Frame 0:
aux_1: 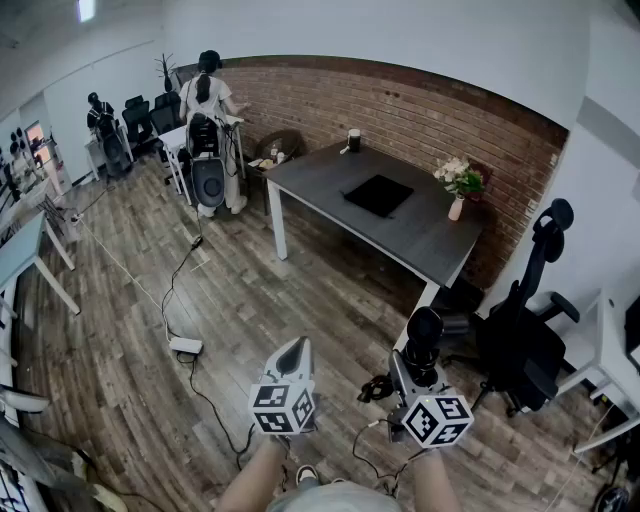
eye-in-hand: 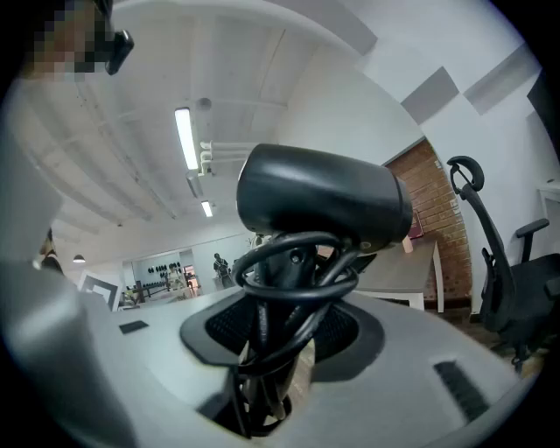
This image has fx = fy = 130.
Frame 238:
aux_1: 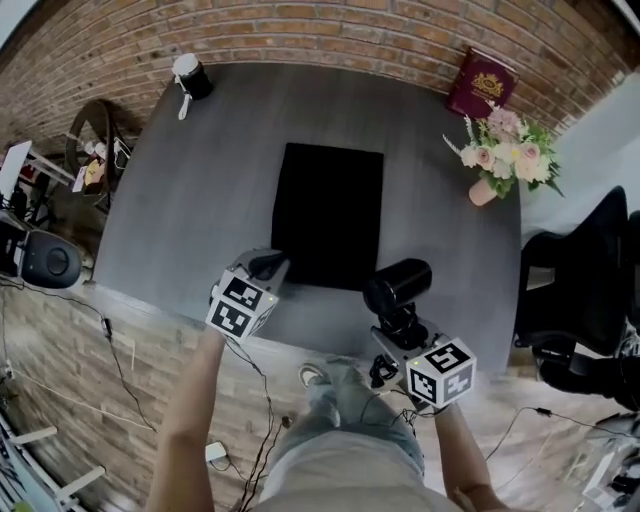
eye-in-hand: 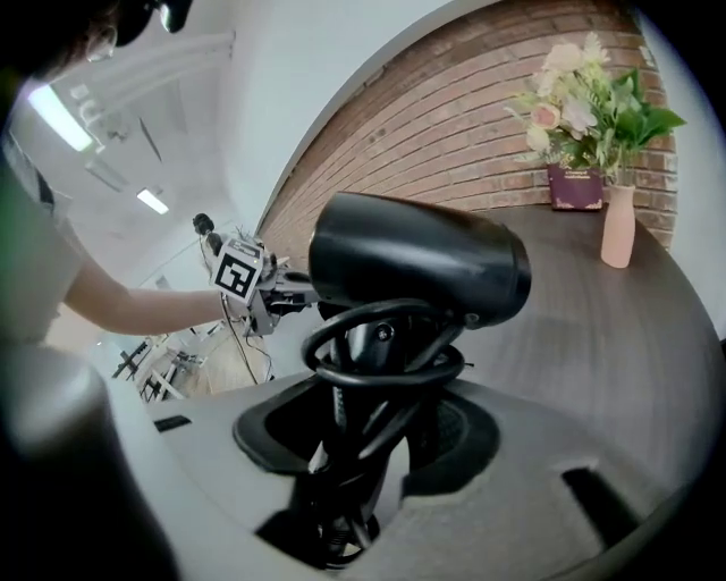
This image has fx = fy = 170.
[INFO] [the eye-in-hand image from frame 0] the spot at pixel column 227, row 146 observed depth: 185.0cm
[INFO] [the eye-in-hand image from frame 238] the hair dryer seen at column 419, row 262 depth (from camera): 7.4cm
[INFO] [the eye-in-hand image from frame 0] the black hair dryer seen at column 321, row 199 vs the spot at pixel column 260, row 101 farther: the spot at pixel column 260, row 101
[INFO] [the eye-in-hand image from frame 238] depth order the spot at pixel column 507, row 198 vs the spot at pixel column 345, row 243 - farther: the spot at pixel column 507, row 198
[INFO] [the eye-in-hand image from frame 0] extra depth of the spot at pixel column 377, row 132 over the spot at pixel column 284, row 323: 75.5cm
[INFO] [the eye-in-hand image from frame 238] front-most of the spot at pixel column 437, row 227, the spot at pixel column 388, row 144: the spot at pixel column 437, row 227
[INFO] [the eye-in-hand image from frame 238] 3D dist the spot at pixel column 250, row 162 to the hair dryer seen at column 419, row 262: 229.0cm
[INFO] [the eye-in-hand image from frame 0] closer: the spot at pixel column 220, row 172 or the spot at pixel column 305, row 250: the spot at pixel column 305, row 250
